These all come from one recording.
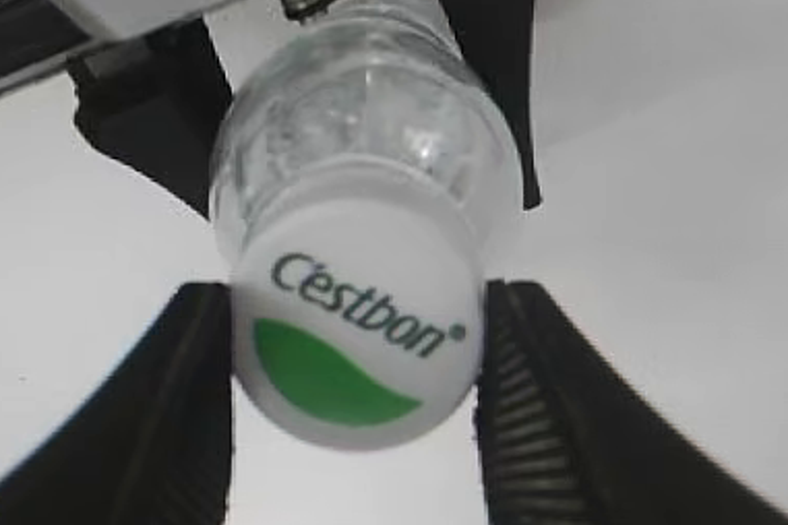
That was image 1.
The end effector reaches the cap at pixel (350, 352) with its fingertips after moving 0.001 m to the left, 0.003 m up and 0.002 m back.
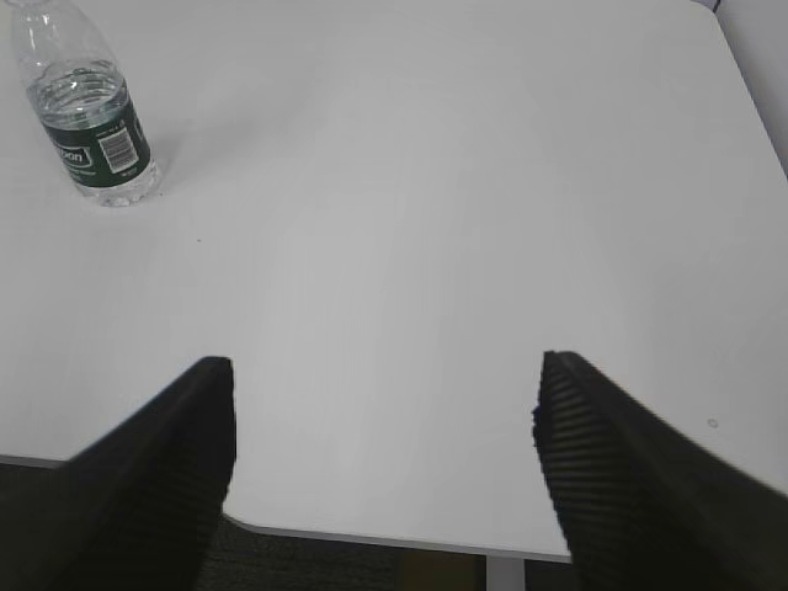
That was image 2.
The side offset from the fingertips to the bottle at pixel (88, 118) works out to 0.181 m to the left.
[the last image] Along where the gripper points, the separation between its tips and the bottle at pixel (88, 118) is 0.288 m.
